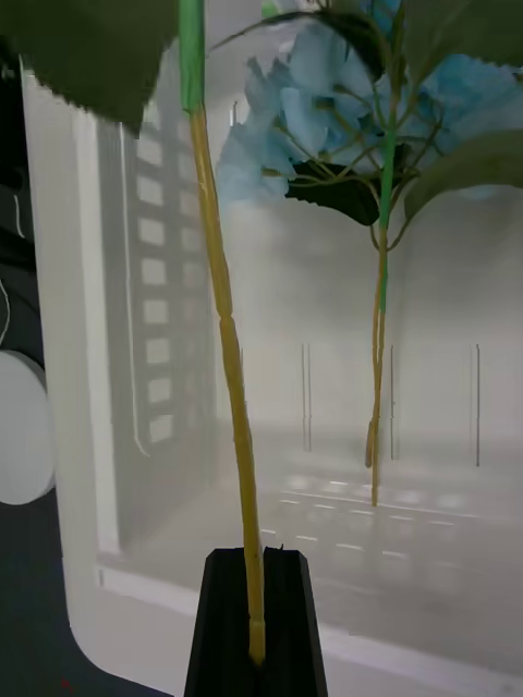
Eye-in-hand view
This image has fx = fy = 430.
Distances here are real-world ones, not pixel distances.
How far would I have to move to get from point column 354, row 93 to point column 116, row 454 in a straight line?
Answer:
approximately 23.0 cm
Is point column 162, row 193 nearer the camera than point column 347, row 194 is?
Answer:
no
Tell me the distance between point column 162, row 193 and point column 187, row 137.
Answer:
approximately 5.2 cm
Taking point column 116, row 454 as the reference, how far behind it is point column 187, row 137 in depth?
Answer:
approximately 4.7 cm
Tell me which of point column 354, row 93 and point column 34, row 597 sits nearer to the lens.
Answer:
point column 354, row 93
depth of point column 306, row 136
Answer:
approximately 21.2 cm
